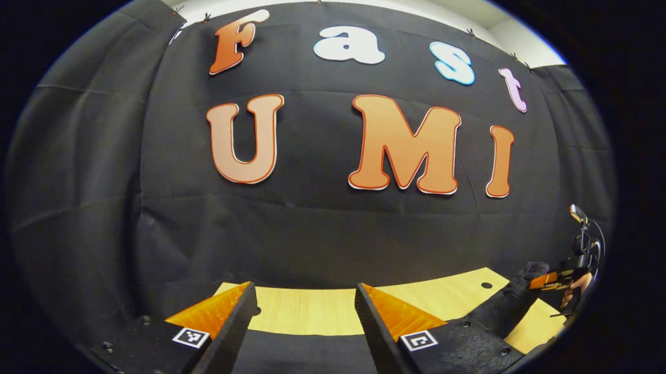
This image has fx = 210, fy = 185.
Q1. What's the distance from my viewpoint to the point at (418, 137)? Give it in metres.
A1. ~0.625 metres

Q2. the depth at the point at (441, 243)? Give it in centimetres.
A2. ~66.7 centimetres

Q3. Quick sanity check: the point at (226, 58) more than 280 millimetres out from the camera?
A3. yes

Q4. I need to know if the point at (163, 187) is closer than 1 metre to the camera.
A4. yes

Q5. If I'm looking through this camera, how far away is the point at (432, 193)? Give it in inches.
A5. ~25.6 inches

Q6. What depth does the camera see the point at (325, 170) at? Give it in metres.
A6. ~0.624 metres

